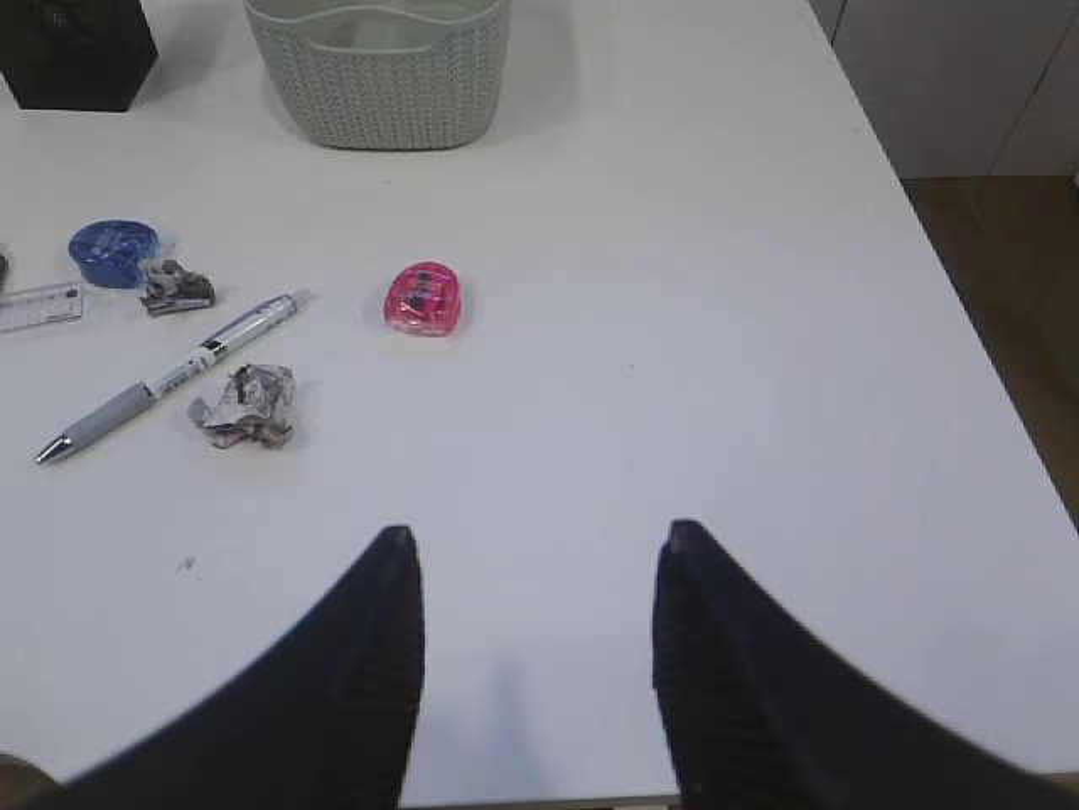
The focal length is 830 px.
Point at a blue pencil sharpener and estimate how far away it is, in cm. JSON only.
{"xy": [110, 248], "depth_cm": 44.4}
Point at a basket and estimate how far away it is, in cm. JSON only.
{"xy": [373, 75], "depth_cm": 47.4}
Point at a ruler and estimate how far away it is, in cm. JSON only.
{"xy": [42, 304], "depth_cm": 43.1}
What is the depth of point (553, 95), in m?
0.574
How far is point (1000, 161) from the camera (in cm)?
154.1
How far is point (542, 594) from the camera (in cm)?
34.6
